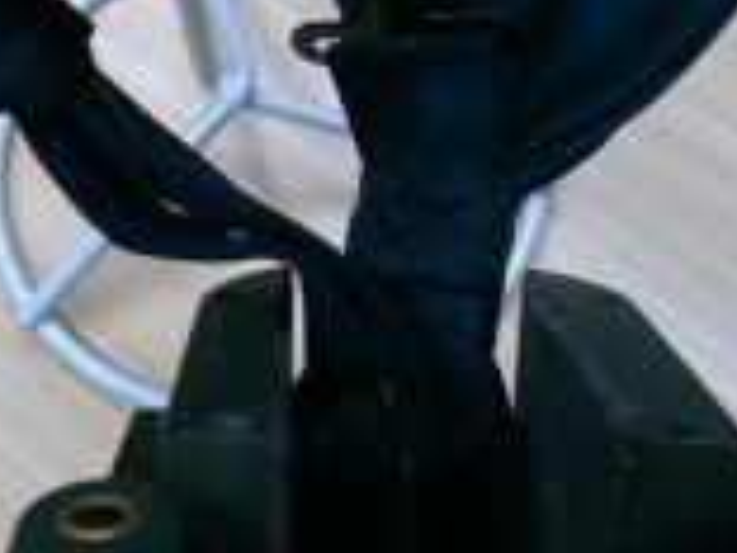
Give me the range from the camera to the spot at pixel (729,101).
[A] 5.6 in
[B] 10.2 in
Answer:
[B] 10.2 in
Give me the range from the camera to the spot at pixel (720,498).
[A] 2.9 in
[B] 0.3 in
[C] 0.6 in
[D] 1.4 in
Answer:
[A] 2.9 in
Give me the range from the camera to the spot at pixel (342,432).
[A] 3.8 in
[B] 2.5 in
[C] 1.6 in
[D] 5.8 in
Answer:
[A] 3.8 in
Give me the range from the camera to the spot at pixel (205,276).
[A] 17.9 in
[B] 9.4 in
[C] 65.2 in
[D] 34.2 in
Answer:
[B] 9.4 in
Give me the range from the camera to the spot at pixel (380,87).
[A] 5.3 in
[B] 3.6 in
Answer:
[B] 3.6 in
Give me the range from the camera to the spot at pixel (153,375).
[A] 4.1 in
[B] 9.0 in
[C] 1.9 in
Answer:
[B] 9.0 in
